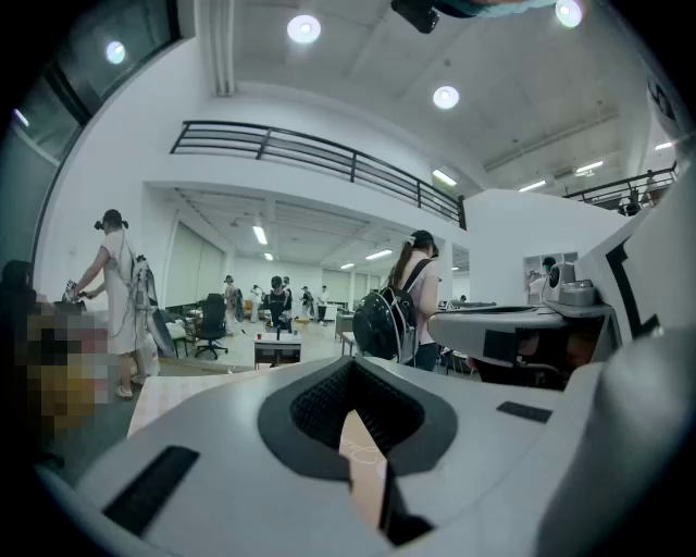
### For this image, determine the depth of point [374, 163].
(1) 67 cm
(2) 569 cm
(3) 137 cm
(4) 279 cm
4

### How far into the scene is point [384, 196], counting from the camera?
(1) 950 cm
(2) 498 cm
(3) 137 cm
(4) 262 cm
4

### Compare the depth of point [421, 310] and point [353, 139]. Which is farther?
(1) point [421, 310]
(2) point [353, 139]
2

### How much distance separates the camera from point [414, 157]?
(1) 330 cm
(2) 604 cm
1

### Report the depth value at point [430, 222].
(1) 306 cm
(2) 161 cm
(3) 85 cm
1

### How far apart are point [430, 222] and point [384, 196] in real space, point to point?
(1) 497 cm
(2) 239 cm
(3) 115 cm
3

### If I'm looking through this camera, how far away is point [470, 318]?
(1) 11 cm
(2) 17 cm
1

